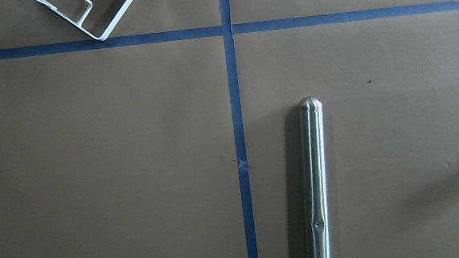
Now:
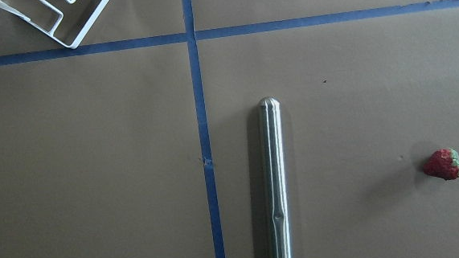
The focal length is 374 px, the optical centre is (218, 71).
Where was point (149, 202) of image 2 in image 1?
[180, 204]
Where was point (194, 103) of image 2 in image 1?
[229, 101]
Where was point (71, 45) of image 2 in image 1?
[100, 37]
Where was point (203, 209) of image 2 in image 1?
[237, 213]
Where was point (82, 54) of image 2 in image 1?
[111, 46]
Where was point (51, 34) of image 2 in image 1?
[79, 24]
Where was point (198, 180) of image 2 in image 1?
[232, 183]
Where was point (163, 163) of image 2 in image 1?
[196, 164]
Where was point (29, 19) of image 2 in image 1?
[55, 8]
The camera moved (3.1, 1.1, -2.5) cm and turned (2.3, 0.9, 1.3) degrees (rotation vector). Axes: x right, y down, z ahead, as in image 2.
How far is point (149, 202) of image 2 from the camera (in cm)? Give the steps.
In image 1: (180, 204)
Lens distortion: small
With the camera's turn undone = (180, 204) rotated by (-2.3, -0.9, -1.3) degrees = (177, 222)
Shift in x = 177 - 149 = 28 px
Pixels from centre = 177 - 218 = -41 px
Depth = (focal length * move right - pixels from centre * move ahead) / shift = (374 * 3.1 - (-41) * (-2.5)) / 28 = (1159.4 - 102.5) / 28 = 1056.9 / 28 = 37.7 cm
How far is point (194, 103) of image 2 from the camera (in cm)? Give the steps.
In image 1: (229, 101)
Lens distortion: small
With the camera's turn undone = (229, 101) rotated by (-2.3, -0.9, -1.3) degrees = (224, 116)
Shift in x = 224 - 194 = 30 px
Pixels from centre = 224 - 218 = 6 px
Depth = (focal length * move right - pixels from centre * move ahead) / shift = (374 * 3.1 - 6 * (-2.5)) / 30 = (1159.4 - (-15)) / 30 = 1174.4 / 30 = 39.1 cm
